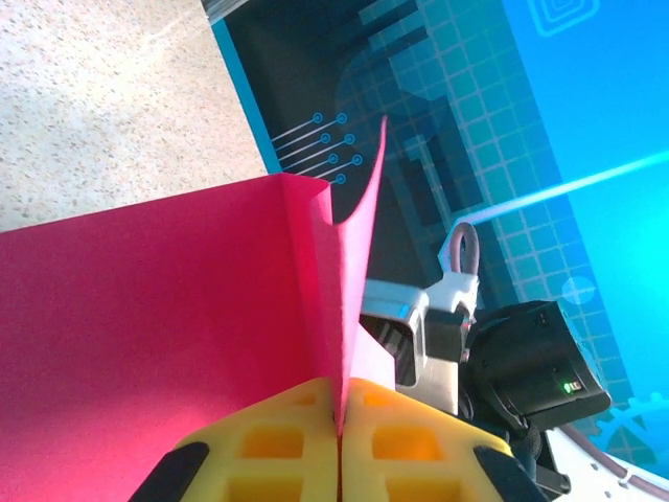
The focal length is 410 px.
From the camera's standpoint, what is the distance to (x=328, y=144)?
0.702m

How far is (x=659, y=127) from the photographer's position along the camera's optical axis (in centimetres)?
51.7

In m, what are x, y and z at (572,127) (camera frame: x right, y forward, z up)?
(0.328, 0.555, 0.170)

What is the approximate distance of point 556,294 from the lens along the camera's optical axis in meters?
0.610

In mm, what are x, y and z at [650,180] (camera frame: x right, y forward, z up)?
(421, 535, 93)

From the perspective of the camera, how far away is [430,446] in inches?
2.63

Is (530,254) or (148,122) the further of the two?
(530,254)

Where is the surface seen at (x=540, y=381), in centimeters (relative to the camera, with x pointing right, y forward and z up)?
(11.6, 22.7, -7.3)

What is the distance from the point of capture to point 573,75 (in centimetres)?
54.6

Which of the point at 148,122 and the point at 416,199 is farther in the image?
the point at 416,199

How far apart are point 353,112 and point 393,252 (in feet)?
0.802

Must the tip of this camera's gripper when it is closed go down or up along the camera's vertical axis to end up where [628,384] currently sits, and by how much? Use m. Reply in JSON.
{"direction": "down", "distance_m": 0.160}

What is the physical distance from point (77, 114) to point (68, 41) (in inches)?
3.20

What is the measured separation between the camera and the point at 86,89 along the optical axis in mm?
392

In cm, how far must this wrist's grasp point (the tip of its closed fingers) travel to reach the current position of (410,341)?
8.3

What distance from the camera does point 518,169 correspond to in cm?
60.5

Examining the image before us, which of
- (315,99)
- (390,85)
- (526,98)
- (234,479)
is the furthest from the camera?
(315,99)

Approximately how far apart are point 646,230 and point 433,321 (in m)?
0.546

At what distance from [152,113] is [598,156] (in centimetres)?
57.7

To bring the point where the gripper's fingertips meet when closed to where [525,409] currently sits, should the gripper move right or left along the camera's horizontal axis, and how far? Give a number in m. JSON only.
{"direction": "right", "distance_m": 0.110}

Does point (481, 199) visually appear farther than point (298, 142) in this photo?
No

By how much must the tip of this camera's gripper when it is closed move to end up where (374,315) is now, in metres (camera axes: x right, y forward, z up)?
(0.015, 0.076, 0.007)

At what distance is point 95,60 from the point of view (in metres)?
0.413

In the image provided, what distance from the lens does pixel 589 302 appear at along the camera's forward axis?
59.6 centimetres

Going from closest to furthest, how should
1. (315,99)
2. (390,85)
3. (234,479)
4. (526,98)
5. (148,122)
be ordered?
(234,479) → (148,122) → (526,98) → (390,85) → (315,99)

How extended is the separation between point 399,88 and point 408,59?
0.146ft

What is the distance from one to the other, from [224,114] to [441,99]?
1.088 feet
